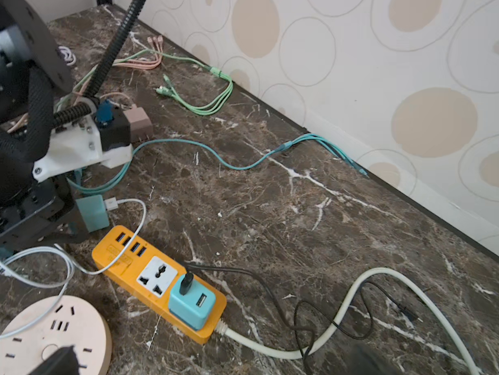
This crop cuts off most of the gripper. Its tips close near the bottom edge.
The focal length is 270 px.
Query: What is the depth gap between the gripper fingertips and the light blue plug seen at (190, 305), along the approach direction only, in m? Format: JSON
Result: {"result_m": 0.120}
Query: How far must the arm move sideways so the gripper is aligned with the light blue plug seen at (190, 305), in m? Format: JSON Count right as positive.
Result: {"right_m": -0.018}
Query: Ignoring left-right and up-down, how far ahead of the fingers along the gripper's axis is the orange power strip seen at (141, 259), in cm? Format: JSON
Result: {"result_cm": 19.1}
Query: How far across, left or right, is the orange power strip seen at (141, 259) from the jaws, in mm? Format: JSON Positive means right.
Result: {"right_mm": -79}
